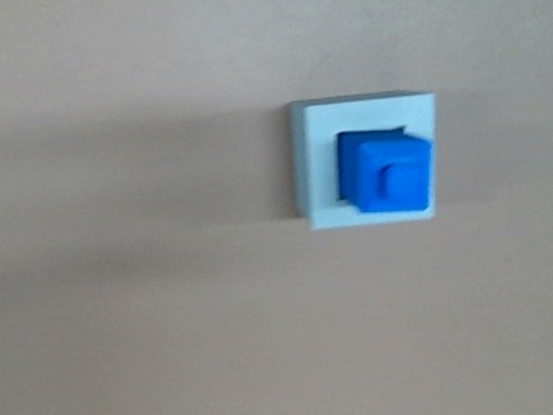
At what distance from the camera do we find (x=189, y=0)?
1.590 feet

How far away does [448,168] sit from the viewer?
536mm

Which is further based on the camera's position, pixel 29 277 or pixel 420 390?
pixel 420 390

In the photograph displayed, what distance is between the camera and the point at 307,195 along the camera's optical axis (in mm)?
466

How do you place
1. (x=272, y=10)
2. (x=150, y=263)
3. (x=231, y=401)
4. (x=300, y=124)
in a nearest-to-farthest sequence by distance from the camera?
1. (x=300, y=124)
2. (x=272, y=10)
3. (x=150, y=263)
4. (x=231, y=401)

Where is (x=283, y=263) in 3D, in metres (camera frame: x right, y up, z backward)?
(0.005, -0.050, -0.539)

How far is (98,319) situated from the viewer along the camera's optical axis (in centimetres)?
53.2

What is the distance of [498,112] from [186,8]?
10.63 inches

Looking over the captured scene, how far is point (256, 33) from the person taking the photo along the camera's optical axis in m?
0.496

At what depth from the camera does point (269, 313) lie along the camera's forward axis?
548mm

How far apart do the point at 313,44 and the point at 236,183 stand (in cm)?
12.8

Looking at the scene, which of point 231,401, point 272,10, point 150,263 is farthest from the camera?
point 231,401

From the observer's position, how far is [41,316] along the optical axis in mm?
526

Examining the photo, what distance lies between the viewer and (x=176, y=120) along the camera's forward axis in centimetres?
50.3

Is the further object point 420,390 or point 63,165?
point 420,390

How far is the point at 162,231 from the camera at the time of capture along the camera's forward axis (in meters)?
0.522

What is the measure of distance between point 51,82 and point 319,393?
1.208 feet

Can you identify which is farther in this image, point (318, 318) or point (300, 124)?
point (318, 318)

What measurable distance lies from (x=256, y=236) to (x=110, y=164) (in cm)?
14.0

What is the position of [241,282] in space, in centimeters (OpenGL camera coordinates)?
(-3.2, -6.7, -53.9)

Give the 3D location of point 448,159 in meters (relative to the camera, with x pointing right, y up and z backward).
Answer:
(0.143, 0.040, -0.534)

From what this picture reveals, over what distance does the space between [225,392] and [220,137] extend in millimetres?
238

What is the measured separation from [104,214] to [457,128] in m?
0.307
